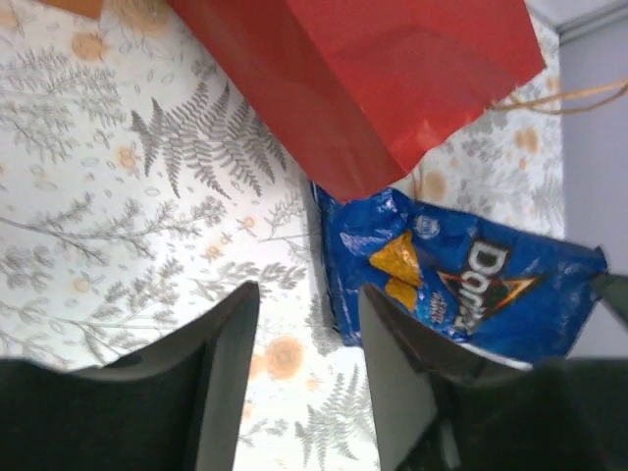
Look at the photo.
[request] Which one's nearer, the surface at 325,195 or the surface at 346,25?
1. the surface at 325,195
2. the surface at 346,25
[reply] 2.
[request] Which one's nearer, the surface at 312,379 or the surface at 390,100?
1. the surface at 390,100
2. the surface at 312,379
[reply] 1.
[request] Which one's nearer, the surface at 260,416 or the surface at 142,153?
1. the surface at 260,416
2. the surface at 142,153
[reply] 2.
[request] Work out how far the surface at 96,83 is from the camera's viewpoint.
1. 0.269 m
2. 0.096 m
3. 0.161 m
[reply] 1.
